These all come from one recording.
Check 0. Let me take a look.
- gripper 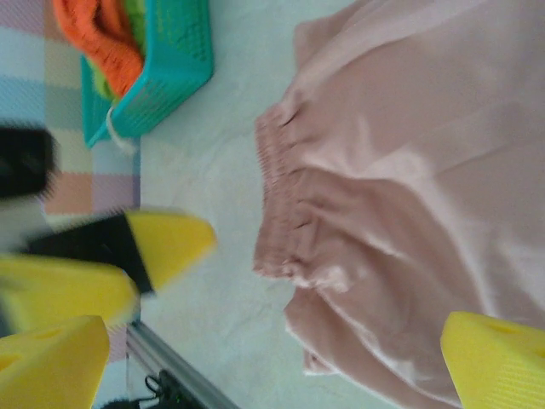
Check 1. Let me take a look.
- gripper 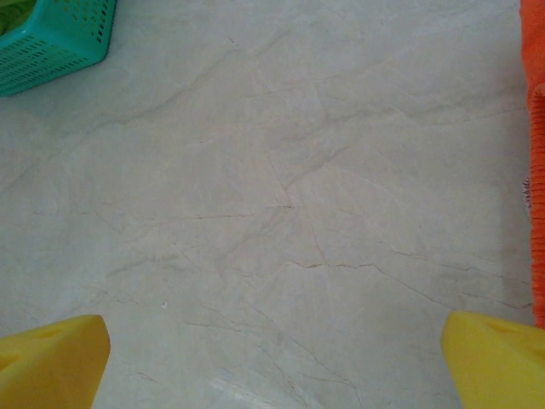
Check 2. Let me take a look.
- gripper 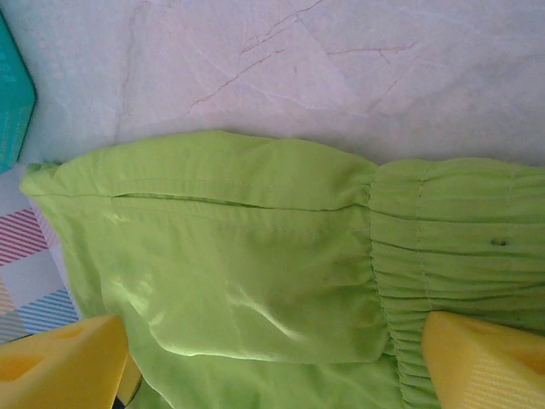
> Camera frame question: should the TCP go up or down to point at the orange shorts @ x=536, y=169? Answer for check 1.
Up.
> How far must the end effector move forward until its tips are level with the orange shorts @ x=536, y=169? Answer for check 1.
Approximately 9.2 centimeters.
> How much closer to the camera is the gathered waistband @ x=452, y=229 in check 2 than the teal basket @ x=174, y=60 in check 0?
32.2 centimeters.
